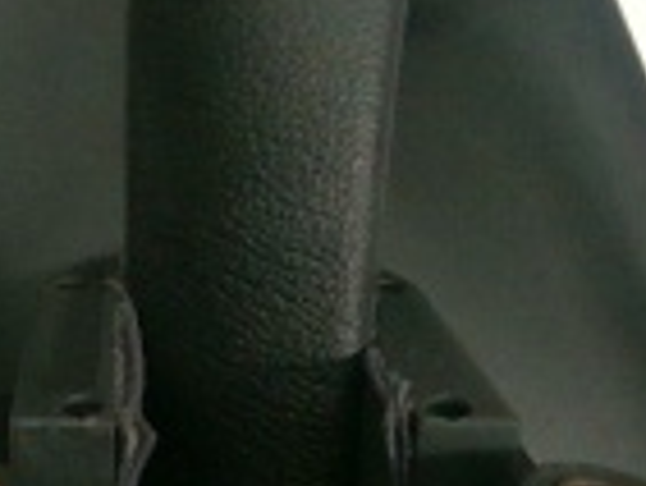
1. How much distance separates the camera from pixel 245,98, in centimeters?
Approximately 8.5cm.
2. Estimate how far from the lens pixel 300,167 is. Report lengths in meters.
Approximately 0.087m.
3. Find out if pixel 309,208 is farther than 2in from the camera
Yes.
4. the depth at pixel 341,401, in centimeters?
Approximately 8.9cm.
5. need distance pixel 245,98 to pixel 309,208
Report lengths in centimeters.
Approximately 1.1cm.
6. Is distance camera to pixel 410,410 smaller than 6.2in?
Yes.
